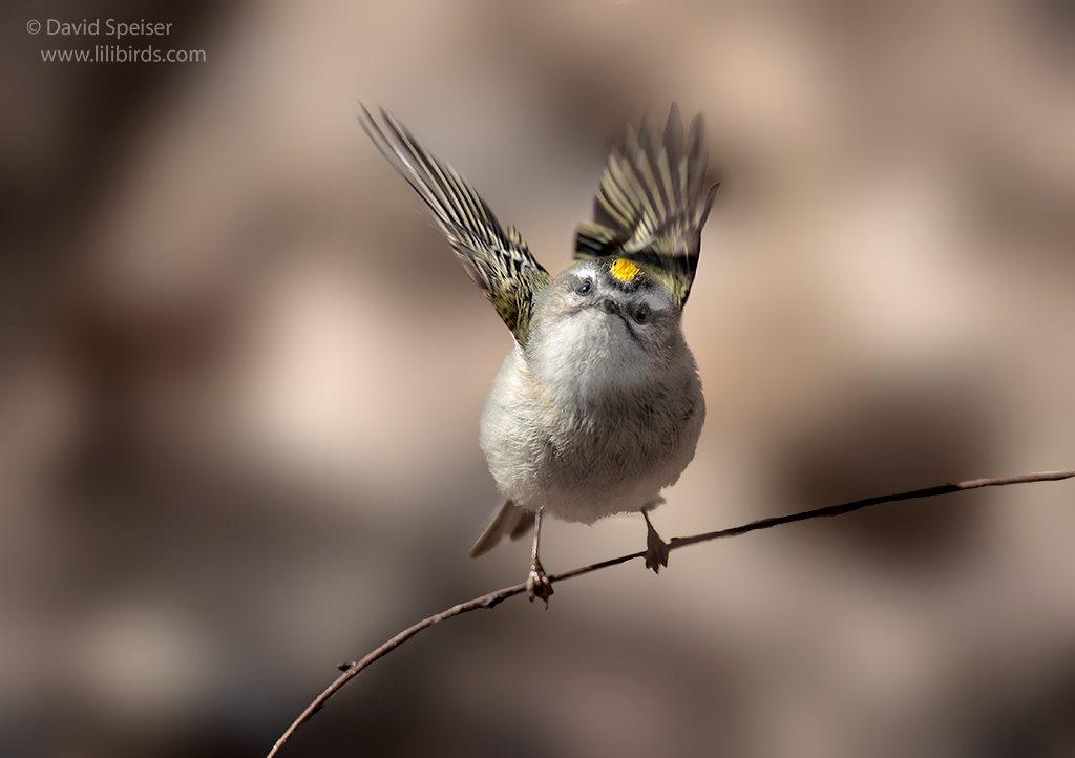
Q1. longest dimension the bird located at (583, 336)
Measure in inches.
A1. 3.7 inches.

Q2. How far into the scene is the bird located at (583, 336), counting from the camera (inches)?
A2. 8.2 inches.

